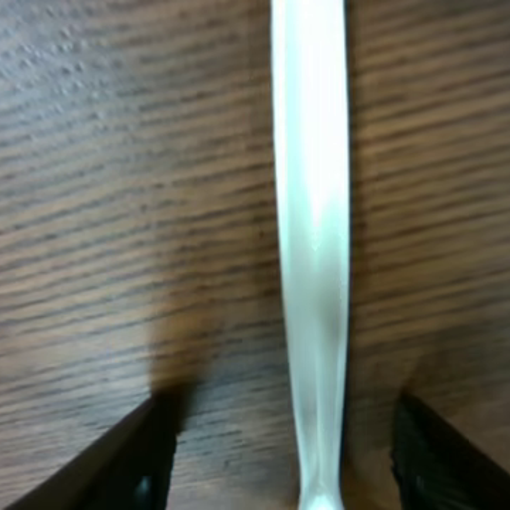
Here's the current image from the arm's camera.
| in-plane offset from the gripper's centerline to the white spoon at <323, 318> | Right 0.7 cm; up 2.6 cm |
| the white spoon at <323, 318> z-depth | 8.3 cm |
